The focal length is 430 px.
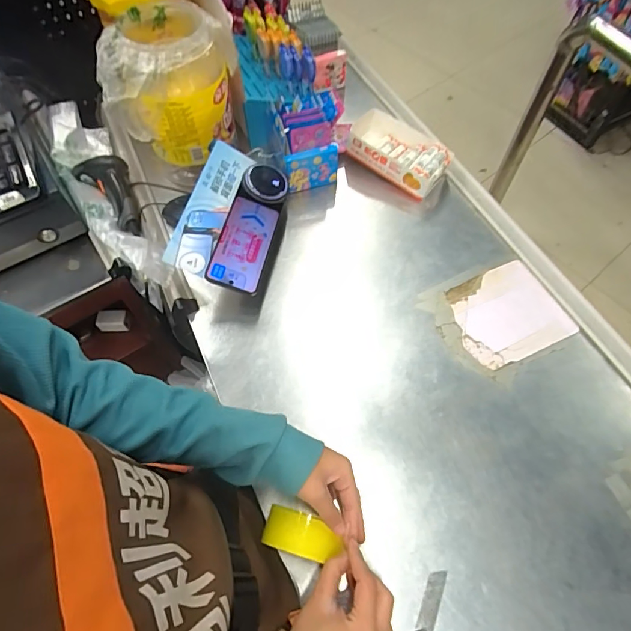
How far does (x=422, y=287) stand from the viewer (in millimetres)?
643

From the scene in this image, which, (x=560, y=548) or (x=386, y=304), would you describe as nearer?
(x=560, y=548)

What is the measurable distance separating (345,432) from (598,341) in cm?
37.9

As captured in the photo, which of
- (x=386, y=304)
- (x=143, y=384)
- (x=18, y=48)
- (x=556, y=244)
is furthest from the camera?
(x=556, y=244)

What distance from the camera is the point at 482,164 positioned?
6.612 ft

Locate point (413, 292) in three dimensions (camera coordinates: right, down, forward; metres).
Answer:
(0.148, -0.035, 0.640)

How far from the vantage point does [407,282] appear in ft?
2.13

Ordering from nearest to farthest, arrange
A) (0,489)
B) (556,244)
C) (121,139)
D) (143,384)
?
(0,489) < (143,384) < (121,139) < (556,244)

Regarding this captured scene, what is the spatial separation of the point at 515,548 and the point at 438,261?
0.39 m

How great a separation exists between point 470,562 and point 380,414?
187 mm

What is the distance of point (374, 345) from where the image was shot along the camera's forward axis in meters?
0.60

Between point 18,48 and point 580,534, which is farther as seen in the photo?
point 18,48

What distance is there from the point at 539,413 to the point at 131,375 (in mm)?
490

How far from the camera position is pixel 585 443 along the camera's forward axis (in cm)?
52.8

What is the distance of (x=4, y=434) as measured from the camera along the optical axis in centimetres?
21.4

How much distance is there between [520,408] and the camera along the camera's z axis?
0.55m

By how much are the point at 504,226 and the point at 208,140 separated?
0.50 metres

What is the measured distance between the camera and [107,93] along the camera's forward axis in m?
0.57

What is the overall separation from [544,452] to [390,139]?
557 millimetres

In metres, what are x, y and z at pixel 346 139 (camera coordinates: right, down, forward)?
(0.055, -0.313, 0.759)

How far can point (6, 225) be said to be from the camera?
60.0cm

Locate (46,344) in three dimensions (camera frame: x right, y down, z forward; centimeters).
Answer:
(-22.4, 2.4, 35.4)

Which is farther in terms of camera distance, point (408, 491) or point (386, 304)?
point (386, 304)
